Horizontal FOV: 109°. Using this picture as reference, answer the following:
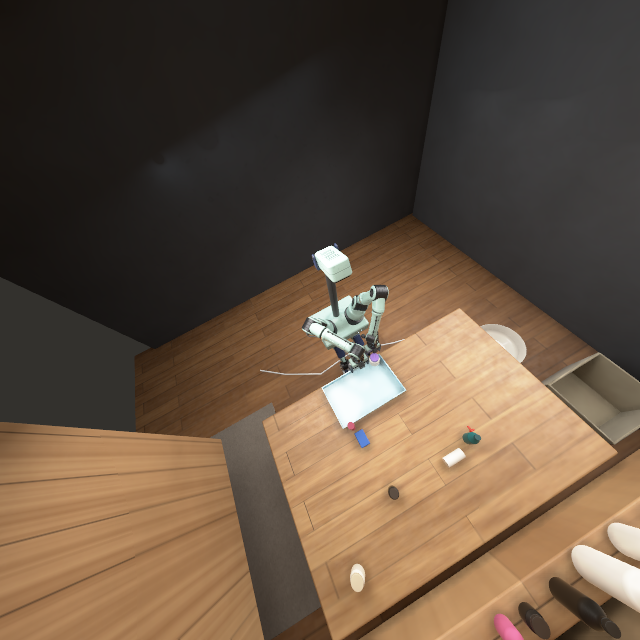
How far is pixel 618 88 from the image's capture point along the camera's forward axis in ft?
4.221

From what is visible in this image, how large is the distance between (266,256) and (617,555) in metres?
3.129

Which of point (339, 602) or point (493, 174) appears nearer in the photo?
point (339, 602)

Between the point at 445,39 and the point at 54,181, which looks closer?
the point at 54,181

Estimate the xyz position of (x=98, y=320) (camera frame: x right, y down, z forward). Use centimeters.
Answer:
(-238.7, 0.5, 244.1)

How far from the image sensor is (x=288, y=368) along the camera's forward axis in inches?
101.31

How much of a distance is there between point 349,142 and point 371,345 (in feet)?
6.840

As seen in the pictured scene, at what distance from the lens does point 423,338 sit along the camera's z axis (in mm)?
1667

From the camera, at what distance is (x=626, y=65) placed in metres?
1.229

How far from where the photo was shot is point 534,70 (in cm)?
154.3

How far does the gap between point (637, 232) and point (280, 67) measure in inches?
106.21

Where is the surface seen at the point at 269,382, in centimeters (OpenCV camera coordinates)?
(-56.5, 70.0, 253.6)

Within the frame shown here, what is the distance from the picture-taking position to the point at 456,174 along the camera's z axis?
95.62 inches

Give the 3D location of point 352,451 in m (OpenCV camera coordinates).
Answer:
(0.202, 0.816, 1.405)

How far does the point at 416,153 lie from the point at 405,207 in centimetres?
67.7

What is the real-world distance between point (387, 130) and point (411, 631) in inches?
139.68

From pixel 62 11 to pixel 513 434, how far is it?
3.290 meters

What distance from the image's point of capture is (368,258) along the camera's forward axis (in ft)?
10.318

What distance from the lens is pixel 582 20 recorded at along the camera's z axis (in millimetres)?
1282

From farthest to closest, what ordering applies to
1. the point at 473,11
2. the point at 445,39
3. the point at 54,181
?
1. the point at 445,39
2. the point at 473,11
3. the point at 54,181

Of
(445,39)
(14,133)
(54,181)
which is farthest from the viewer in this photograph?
(445,39)

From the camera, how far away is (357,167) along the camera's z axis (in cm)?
248.5
